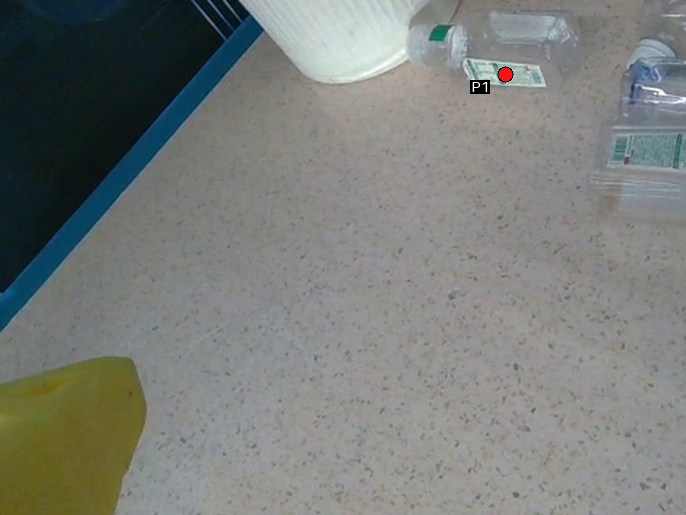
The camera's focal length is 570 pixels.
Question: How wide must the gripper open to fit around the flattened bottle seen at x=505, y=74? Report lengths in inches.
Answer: 2.5

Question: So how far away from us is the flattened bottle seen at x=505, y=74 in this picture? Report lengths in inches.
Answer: 19.4

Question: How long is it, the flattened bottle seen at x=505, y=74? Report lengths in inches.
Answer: 6.4

